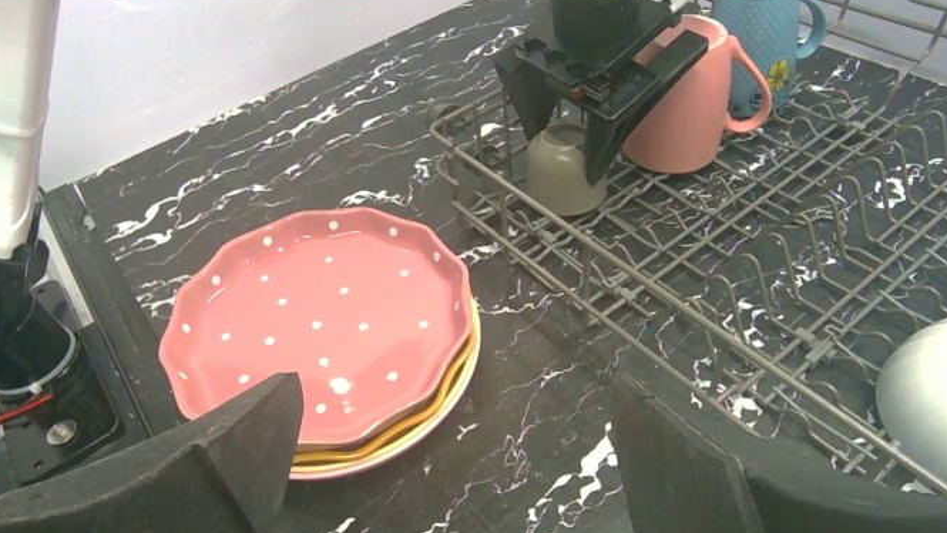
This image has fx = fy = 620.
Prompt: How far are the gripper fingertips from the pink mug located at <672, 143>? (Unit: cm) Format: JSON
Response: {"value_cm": 42.3}

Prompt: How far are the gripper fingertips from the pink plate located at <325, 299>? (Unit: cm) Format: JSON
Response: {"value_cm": 28.1}

